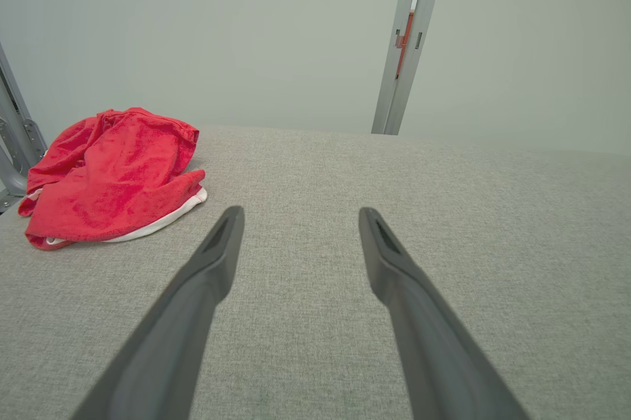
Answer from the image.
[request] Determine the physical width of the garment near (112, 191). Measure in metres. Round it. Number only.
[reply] 0.18
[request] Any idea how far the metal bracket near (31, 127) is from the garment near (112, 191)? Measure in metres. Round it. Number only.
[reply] 0.82
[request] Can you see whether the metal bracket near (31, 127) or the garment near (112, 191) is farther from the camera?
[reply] metal bracket
